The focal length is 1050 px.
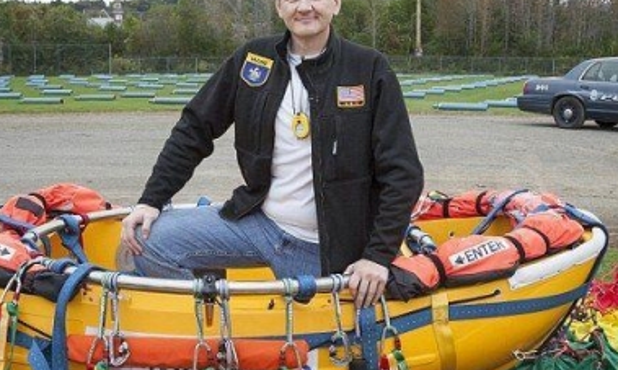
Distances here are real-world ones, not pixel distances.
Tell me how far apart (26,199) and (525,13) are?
50.6m

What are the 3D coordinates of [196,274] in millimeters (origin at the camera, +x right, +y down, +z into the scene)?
(-549, 437, 5107)

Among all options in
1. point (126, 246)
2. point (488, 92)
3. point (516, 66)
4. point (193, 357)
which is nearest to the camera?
point (193, 357)

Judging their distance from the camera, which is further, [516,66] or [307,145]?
[516,66]

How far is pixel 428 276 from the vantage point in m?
4.57

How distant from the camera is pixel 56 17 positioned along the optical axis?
54.0 meters

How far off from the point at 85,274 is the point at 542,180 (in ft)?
33.7

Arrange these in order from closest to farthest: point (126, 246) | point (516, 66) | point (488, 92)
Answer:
point (126, 246) < point (488, 92) < point (516, 66)

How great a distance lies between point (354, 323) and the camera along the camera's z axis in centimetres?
443

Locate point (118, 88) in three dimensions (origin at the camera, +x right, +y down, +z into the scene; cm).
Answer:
(-659, -331, 3648)

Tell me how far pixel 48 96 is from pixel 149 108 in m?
6.30

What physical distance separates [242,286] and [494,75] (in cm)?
4701

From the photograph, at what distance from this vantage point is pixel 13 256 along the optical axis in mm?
4526

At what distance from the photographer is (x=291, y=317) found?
4326 millimetres

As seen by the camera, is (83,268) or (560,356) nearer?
(83,268)

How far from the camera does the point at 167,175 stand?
5117 millimetres

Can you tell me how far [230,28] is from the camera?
189 feet

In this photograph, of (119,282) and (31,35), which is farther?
(31,35)

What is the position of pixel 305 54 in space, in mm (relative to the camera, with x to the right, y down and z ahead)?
(-17, -571, 4701)

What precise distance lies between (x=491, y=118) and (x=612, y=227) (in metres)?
13.5

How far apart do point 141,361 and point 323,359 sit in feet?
2.53

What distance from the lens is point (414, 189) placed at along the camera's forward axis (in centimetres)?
453

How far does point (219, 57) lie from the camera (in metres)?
53.2
